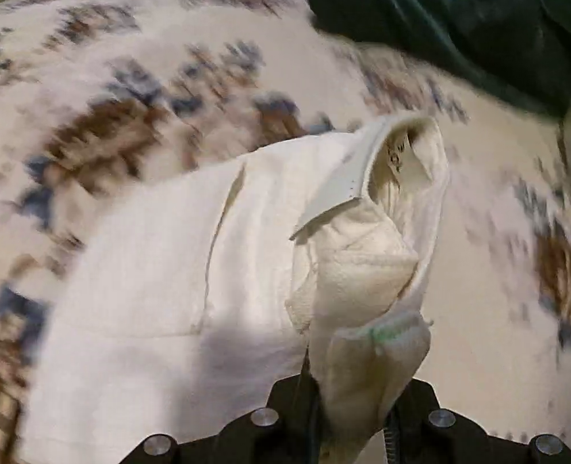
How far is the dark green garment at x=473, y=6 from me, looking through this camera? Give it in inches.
about 17.6 inches
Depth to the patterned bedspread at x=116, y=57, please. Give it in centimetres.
about 42.2 centimetres
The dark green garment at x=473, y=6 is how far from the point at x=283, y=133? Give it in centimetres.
about 41.7 centimetres
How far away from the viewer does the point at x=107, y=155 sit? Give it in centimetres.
about 32.9 centimetres
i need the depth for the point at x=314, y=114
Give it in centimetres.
about 41.3 centimetres
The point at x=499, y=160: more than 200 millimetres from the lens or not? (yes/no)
yes
